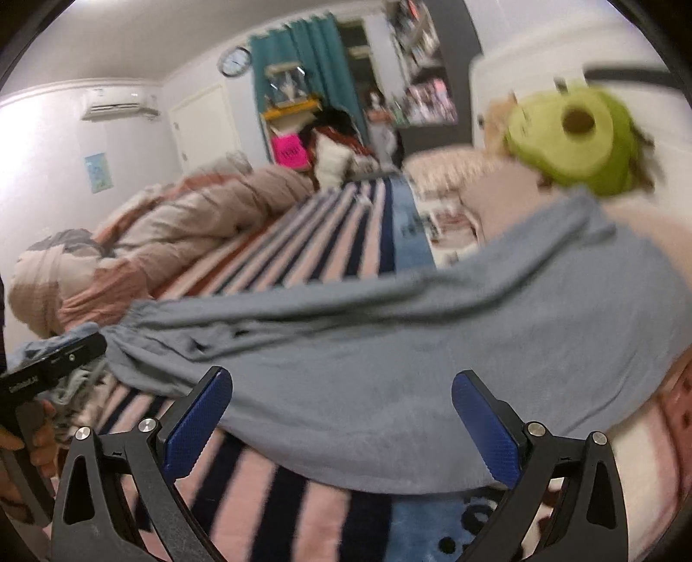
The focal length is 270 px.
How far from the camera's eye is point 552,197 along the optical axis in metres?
0.348

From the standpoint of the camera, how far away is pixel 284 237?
718mm

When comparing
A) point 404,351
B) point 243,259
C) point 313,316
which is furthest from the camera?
point 243,259

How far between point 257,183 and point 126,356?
2.381ft

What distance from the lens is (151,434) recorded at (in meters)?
0.061

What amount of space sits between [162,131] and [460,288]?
12.441ft

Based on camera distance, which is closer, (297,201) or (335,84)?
(297,201)

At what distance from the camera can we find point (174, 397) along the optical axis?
25.6 centimetres

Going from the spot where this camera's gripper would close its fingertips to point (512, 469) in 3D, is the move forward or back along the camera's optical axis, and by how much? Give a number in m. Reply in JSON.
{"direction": "back", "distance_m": 0.073}

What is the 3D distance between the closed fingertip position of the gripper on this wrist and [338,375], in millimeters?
132

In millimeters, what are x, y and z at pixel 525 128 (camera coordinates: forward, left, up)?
(408, -423, 378)

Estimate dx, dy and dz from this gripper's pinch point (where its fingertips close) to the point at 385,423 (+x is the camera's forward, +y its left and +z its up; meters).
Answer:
(0.060, -0.034, -0.065)

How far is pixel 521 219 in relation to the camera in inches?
12.21

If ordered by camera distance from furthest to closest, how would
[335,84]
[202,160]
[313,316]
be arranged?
[202,160] → [335,84] → [313,316]

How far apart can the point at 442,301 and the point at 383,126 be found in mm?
2820

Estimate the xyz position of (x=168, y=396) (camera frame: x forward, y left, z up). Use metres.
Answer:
(0.259, 0.209, -0.125)

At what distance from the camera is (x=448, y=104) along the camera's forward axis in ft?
4.526

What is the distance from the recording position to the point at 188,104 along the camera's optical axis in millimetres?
2321

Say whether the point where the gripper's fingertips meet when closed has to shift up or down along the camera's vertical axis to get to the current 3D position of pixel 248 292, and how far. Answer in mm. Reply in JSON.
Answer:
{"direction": "up", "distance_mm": 40}

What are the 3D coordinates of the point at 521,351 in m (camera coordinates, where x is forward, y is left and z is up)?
(0.194, -0.162, -0.051)

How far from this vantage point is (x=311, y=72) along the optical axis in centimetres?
204.8

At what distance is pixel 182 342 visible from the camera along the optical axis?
334mm

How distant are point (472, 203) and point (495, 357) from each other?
0.426 metres

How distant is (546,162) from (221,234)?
91.2 cm

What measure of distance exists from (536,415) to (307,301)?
269 millimetres

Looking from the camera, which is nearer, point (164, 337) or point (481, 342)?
point (481, 342)

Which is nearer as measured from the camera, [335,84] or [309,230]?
[309,230]
